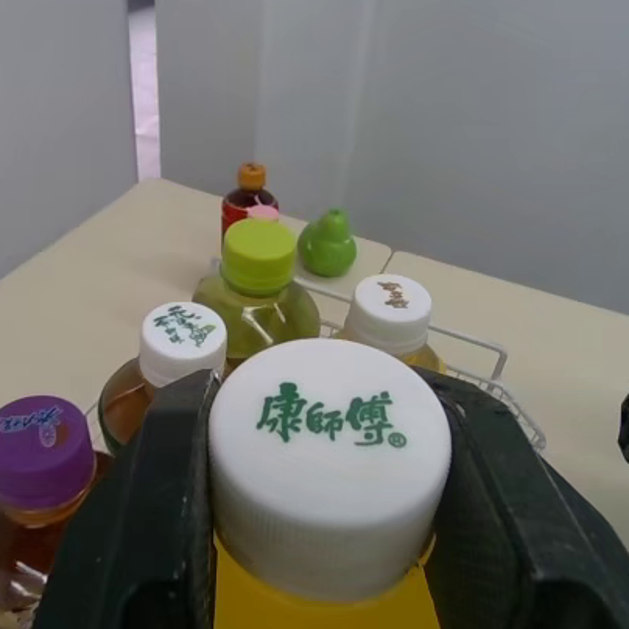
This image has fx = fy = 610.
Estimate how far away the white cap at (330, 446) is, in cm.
8.0
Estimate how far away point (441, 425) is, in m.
0.076
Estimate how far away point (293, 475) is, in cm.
7.1
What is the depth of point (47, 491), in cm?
19.0
